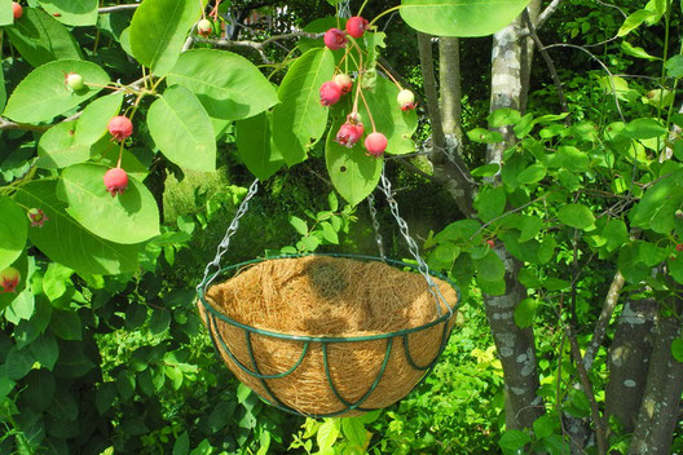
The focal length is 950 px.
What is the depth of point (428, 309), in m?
1.297
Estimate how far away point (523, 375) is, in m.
1.432
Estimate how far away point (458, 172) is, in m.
1.327
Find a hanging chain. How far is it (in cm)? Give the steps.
Position in the image: (410, 242)
Endpoints: (382, 166), (440, 314)
Span in the image = √((440 - 382)² + (314 - 166)²) = 159 px
Physical span ≈ 19.6 cm
Depth = focal length × physical span / span in the image = 950 × 19.6 / 159 = 117.1 cm
